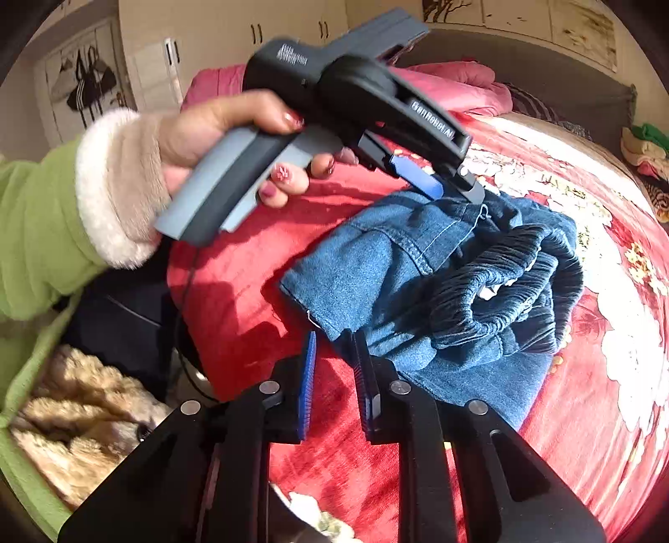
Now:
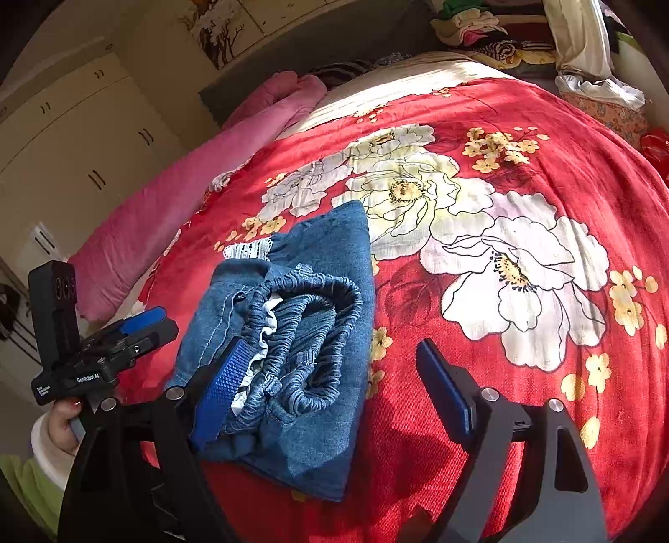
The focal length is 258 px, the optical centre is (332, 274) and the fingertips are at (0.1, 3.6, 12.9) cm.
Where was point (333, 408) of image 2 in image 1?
[530, 365]
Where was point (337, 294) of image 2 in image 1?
[564, 272]
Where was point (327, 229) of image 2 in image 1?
[555, 222]
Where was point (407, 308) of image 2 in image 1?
[584, 325]
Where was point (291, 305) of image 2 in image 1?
[546, 258]
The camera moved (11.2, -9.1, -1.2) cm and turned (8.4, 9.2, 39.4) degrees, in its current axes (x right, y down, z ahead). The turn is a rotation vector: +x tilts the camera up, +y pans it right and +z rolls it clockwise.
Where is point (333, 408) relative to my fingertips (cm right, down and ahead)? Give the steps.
Same point in image 1: (530, 365)
Lens distortion: too large to triangulate
Estimated depth ~ 13.5 cm
Right of the camera ~ 0.1 cm
Down from the camera ~ 7.8 cm
Offset = (right, down, depth) - fingertips = (0.1, 7.8, 13.5) - (0.1, 3.6, 12.9) = (0.0, 4.2, 0.6) cm
Between the fingers? no
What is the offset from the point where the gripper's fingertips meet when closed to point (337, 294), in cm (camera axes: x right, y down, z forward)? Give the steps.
Same point in image 1: (564, 272)
Lens distortion: too large to triangulate
Estimated depth ~ 16.4 cm
Right of the camera = (x - centre x) * depth / focal length = (337 - 332) * 16.4 / 258 = 0.3 cm
Down from the camera = (y - centre y) * depth / focal length = (294 - 274) * 16.4 / 258 = 1.3 cm
Offset = (right, down, depth) - fingertips = (0.3, 1.3, 16.4) - (0.1, 3.6, 12.9) = (0.2, -2.3, 3.5) cm
Between the fingers? no
